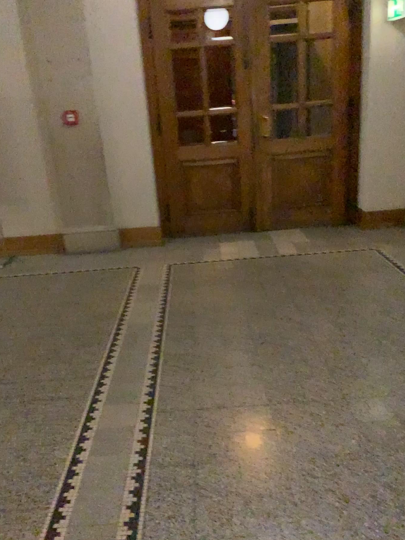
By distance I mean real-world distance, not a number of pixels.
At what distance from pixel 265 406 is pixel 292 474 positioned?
1.63 ft

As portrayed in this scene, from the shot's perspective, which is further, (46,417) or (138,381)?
(138,381)

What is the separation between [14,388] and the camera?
288 cm

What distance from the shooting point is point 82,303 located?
407 centimetres

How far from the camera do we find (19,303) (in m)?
4.19

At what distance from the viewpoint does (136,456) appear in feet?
7.38

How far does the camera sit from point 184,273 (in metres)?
4.60

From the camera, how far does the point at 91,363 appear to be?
122 inches

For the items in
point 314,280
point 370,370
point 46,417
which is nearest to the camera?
point 46,417

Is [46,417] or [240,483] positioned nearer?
[240,483]

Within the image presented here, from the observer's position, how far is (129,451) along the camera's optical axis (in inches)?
90.1

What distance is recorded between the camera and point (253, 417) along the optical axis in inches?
96.9

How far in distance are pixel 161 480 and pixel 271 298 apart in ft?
6.77

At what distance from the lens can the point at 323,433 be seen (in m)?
2.31

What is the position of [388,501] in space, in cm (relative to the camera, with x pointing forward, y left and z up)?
(192, -73, -91)

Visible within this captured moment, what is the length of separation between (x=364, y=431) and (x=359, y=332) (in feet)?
3.47

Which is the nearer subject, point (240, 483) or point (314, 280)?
point (240, 483)

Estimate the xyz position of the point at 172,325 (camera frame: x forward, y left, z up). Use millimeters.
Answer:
(3542, 220, -408)

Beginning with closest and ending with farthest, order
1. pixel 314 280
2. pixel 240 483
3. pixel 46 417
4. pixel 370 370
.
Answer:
1. pixel 240 483
2. pixel 46 417
3. pixel 370 370
4. pixel 314 280

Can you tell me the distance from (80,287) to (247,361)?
6.73 ft

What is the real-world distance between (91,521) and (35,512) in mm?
253

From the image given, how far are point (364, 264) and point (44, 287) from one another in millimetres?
2984

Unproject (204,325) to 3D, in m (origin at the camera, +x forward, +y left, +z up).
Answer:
(3.51, -0.01, -0.40)
